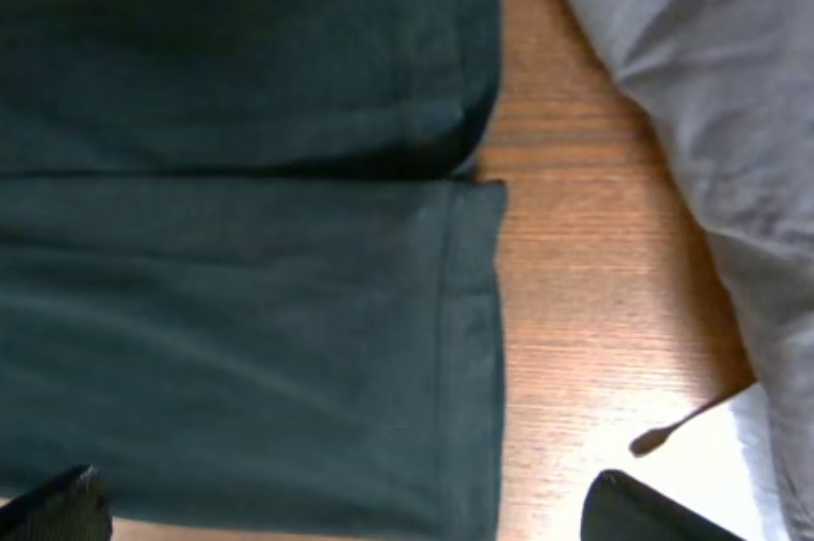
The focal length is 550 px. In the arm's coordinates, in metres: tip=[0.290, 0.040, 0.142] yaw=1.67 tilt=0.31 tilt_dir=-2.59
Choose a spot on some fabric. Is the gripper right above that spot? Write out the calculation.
Fabric: pixel (118, 295)
Spot straight below the gripper: (395, 324)
Offset right in the picture ≈ -0.130 m
Offset up in the picture ≈ 0.009 m
Picture right, in the arm's axes = (cos(yaw), sin(yaw)) = (cos(1.67), sin(1.67)) = (-0.099, 0.995)
Picture up, in the arm's axes = (-sin(yaw), cos(yaw)) = (-0.995, -0.099)
Move = offset right × picture right + offset up × picture up = -0.130 × (-0.099, 0.995) + 0.009 × (-0.995, -0.099) = (0.004, -0.130) m
Target = tip + move = (0.290, 0.040) + (0.004, -0.130) = (0.294, -0.090) m
Distance to move = √(0.004² + (-0.130)²) = 0.130 m
Lined up (within 0.02 m)? 0.130 ≥ 0.02, so no
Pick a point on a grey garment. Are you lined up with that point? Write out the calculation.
Grey garment: pixel (753, 68)
Spot straight below the gripper: (395, 324)
Offset right in the picture ≈ 0.110 m
Offset up in the picture ≈ 0.092 m
Picture right, in the arm's axes = (cos(yaw), sin(yaw)) = (cos(1.67), sin(1.67)) = (-0.099, 0.995)
Picture up, in the arm's axes = (-sin(yaw), cos(yaw)) = (-0.995, -0.099)
Move = offset right × picture right + offset up × picture up = 0.110 × (-0.099, 0.995) + 0.092 × (-0.995, -0.099) = (-0.102, 0.100) m
Target = tip + move = (0.290, 0.040) + (-0.102, 0.100) = (0.188, 0.140) m
Distance to move = √((-0.102)² + 0.100²) = 0.143 m
Lined up (within 0.02 m)? 0.143 ≥ 0.02, so no
